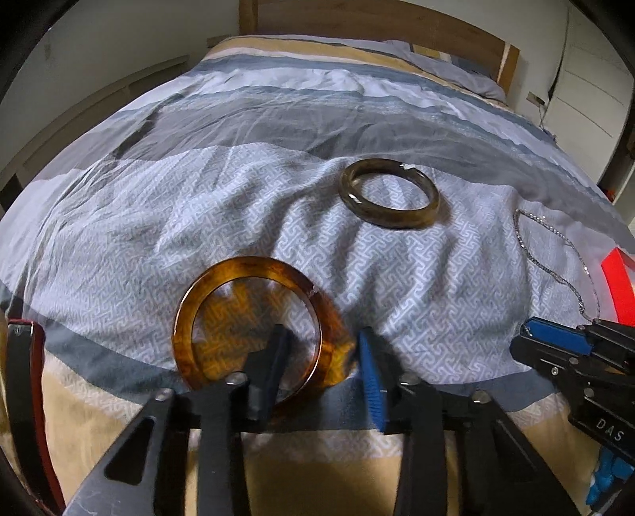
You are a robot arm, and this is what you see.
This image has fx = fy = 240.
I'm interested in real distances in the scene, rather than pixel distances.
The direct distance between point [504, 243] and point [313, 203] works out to 0.140m.
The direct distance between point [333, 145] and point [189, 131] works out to 0.166m.
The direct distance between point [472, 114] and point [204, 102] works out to 0.586m.
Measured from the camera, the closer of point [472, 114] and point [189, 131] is point [189, 131].
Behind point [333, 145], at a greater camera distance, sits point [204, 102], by 0.084m.
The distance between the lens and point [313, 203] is 0.146m.
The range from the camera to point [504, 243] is 0.143m.
